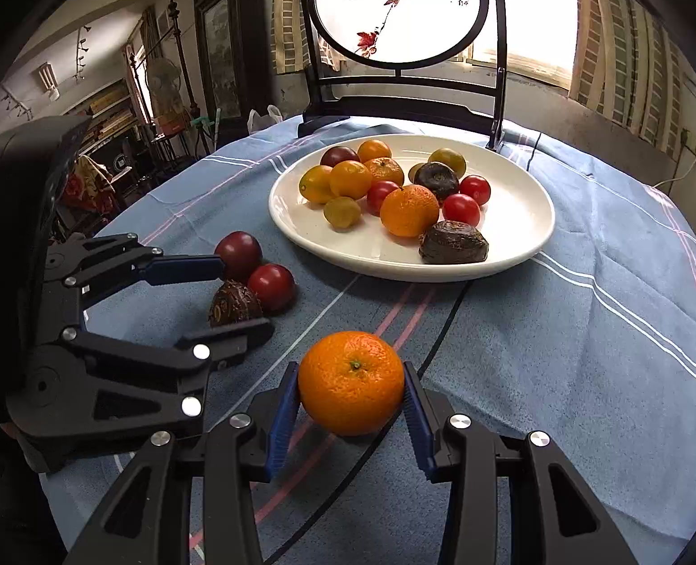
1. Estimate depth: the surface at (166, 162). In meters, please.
Estimated at 2.675 m.
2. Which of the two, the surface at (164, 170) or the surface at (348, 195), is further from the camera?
The surface at (164, 170) is the farther one.
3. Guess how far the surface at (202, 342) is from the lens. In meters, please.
Roughly 0.107 m from the viewpoint.
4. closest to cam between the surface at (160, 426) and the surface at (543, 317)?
The surface at (160, 426) is in front.
